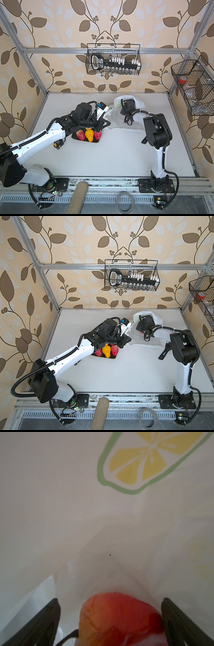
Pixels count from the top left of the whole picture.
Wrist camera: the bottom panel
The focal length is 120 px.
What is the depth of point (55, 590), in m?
0.14
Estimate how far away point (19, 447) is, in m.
0.21
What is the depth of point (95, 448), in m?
0.17
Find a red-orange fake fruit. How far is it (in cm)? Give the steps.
Position in the image: (120, 617)
Endpoints: (79, 619), (162, 619)
Apparent span = 162 − 79 = 83 px
Real span ≈ 6.2 cm
Depth = focal length × real span ÷ apparent span = 120 × 6.2 ÷ 83 = 9.0 cm
